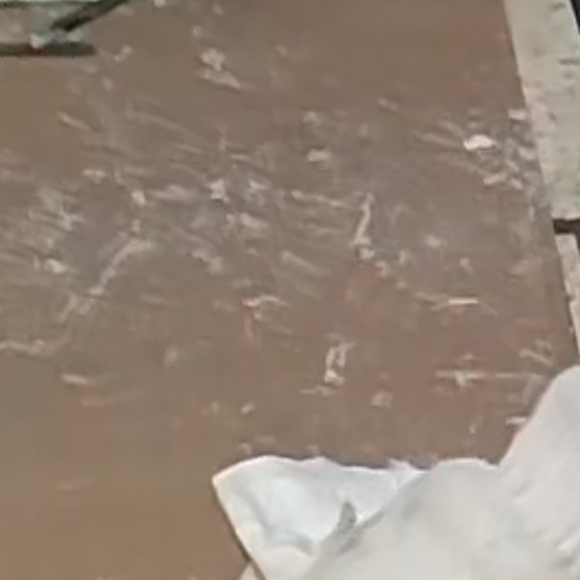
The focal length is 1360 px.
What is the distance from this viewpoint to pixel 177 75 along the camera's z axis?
2.653 feet

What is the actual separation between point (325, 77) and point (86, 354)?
0.875 ft

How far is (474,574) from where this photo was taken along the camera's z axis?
1.062 ft

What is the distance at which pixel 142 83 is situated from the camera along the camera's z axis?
801 millimetres

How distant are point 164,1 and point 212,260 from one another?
0.990 feet

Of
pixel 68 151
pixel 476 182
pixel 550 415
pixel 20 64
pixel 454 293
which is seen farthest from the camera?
pixel 20 64

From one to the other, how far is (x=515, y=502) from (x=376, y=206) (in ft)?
1.139

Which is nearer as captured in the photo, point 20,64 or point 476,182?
point 476,182

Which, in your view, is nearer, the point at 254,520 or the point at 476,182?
the point at 254,520

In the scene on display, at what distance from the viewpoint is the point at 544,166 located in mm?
701

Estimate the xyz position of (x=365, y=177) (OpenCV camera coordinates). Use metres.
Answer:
(0.038, -0.057, 0.695)

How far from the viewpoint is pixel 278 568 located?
0.455 metres

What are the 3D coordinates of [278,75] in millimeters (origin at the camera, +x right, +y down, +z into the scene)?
(-7, -126, 807)

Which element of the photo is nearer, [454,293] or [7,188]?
[454,293]

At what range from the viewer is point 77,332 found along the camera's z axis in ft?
2.045

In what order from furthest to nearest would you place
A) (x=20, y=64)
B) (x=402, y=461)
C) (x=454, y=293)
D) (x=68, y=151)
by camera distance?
(x=20, y=64) > (x=68, y=151) > (x=454, y=293) > (x=402, y=461)

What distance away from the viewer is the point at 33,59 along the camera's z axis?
84.9cm

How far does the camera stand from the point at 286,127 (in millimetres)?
749

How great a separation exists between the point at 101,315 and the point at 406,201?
16.0 cm

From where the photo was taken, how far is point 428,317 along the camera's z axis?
0.603 metres

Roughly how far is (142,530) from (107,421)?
0.069 meters

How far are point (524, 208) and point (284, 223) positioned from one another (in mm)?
117

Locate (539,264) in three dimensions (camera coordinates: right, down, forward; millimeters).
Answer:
(115, -11, 627)
